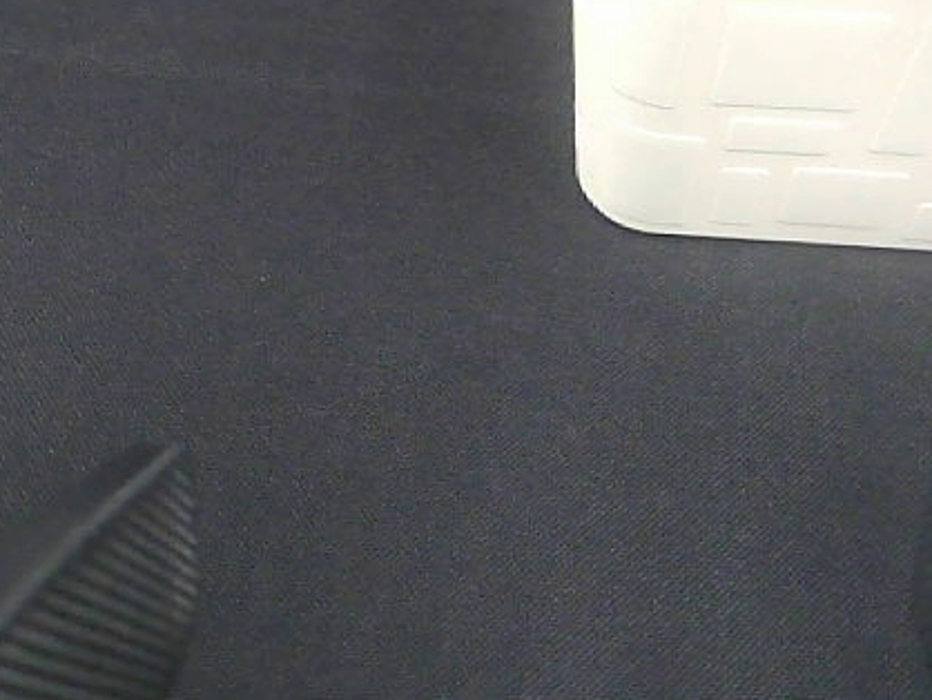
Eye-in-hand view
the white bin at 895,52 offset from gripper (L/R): 10.4 cm to the right
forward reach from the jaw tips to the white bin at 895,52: 22.5 cm
